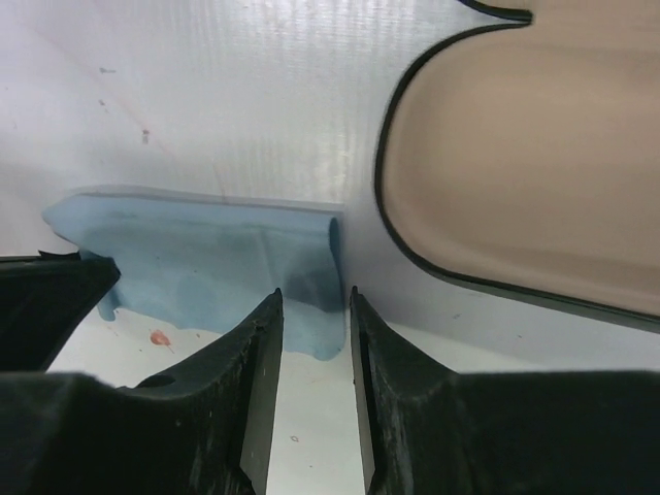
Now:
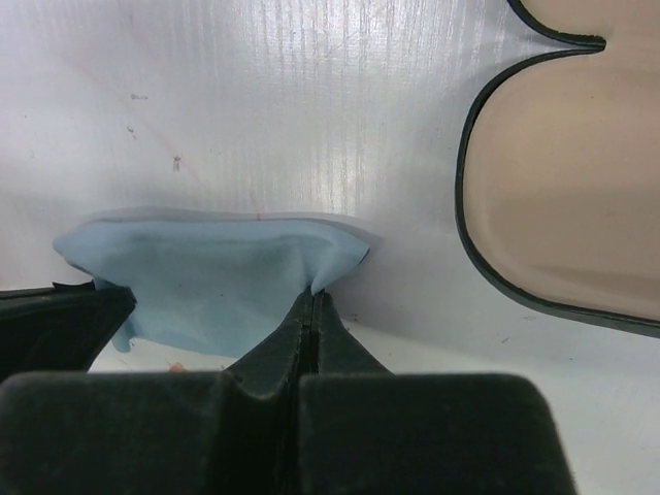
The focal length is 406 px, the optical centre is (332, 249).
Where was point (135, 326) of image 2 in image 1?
[119, 296]
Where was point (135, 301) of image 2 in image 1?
[119, 272]
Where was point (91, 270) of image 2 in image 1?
[76, 241]
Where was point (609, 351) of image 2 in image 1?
[556, 329]
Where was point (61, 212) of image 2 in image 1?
[45, 183]
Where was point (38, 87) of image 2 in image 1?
[16, 60]
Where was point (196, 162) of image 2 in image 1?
[163, 135]
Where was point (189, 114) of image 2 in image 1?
[154, 89]
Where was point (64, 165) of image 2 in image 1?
[45, 137]
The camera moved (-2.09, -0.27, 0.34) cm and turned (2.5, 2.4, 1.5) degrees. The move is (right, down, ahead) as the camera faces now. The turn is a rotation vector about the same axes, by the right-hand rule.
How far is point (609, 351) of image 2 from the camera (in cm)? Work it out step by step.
Same point in image 1: (556, 329)
Lens distortion: small
Without the rotation = (556, 329) rotated by (-2.5, -2.4, -1.5) degrees = (538, 340)
Parallax in x = 538 - 609 = -71 px
Pixels from centre = 538 - 332 = 206 px
Depth = (focal length × move right - pixels from centre × move ahead) / parallax = (406 × (-2.09) - 206 × 0.34) / (-71) = (-848.54 - 70.04) / (-71) = -918.58 / (-71) = 12.9 cm
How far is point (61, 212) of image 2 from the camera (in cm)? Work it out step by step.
Same point in image 1: (45, 183)
Lens distortion: small
Without the rotation = (45, 183) rotated by (-2.5, -2.4, -1.5) degrees = (19, 207)
Parallax in x = 19 - 61 = -42 px
Pixels from centre = 19 - 332 = -313 px
Depth = (focal length × move right - pixels from centre × move ahead) / parallax = (406 × (-2.09) - (-313) × 0.34) / (-42) = (-848.54 - (-106.42)) / (-42) = -742.12 / (-42) = 17.7 cm
